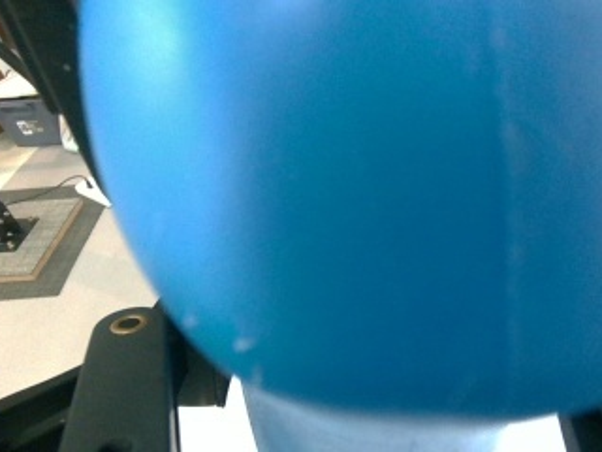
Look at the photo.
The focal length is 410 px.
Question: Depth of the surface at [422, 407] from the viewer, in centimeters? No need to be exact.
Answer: Roughly 6 cm from the viewpoint.

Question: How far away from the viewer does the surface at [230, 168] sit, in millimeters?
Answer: Around 50 mm.

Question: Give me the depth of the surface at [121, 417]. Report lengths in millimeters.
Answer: The depth is 61 mm.

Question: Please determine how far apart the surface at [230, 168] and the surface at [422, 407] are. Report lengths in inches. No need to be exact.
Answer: About 2 in.

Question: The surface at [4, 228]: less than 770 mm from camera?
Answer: no

